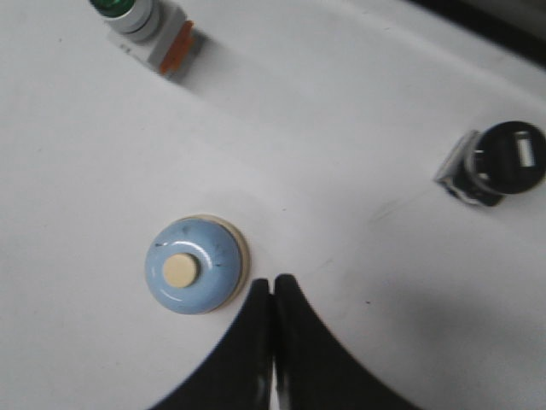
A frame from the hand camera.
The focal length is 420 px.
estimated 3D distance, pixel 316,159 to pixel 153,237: 121 millimetres
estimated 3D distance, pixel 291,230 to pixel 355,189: 49 millimetres
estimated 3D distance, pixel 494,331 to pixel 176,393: 249 millimetres
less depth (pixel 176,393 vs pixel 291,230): pixel 176,393
